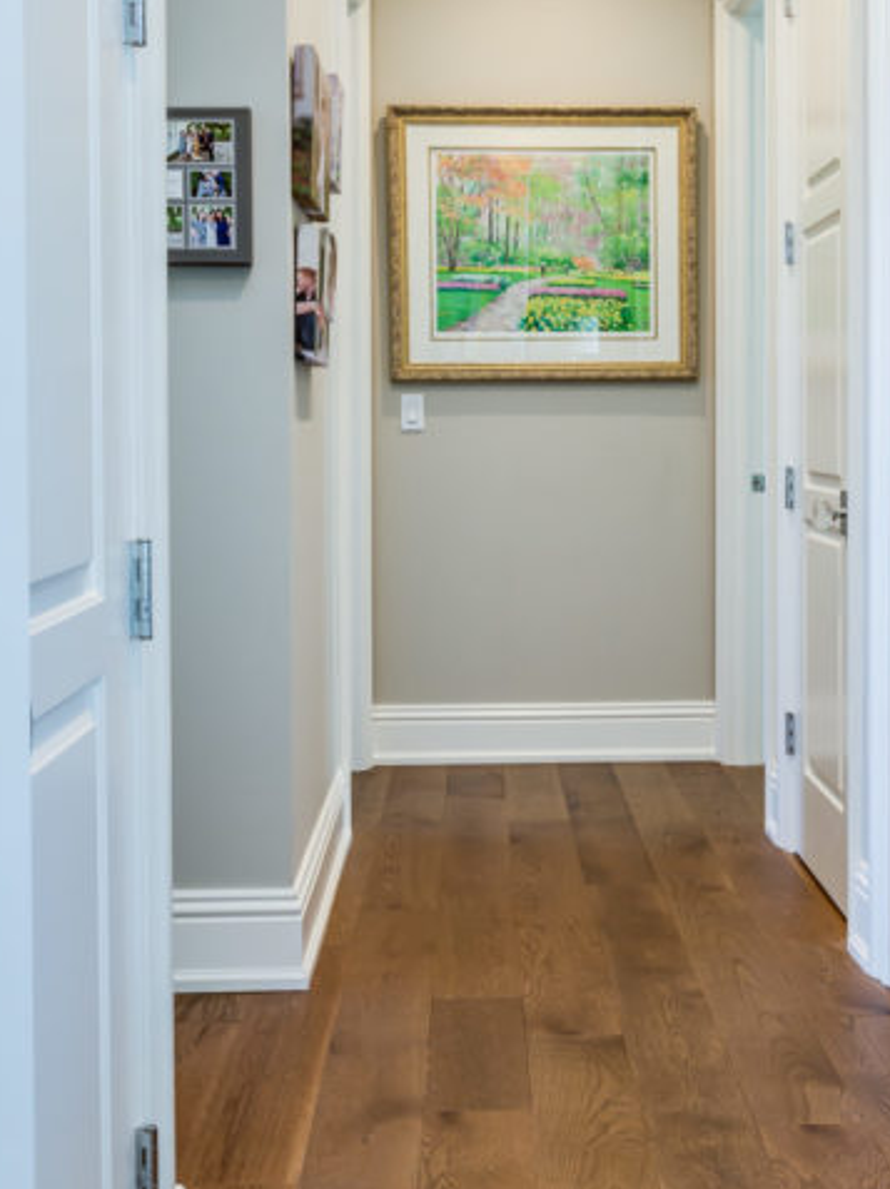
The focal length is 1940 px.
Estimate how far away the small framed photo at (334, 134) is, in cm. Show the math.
Edge pixels: (334, 73), (336, 196)
True span ≈ 28.9 cm
Span in pixels = sqrt((336 - 334)^2 + (196 - 73)^2) = 123 px
Distance from the camera = focal length * true span / span in pixels = 1940 * 28.9 / 123 = 455.8 cm
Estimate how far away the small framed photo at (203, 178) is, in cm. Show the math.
Edge pixels: (208, 108), (208, 265)
True span ≈ 28.2 cm
Span in pixels = 265 - 108 = 157 px
Distance from the camera = focal length * true span / span in pixels = 1940 * 28.2 / 157 = 348.5 cm
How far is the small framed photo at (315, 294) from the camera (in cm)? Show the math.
Edge pixels: (315, 221), (315, 367)
True span ≈ 29.0 cm
Span in pixels = 367 - 221 = 146 px
Distance from the camera = focal length * true span / span in pixels = 1940 * 29.0 / 146 = 385.3 cm
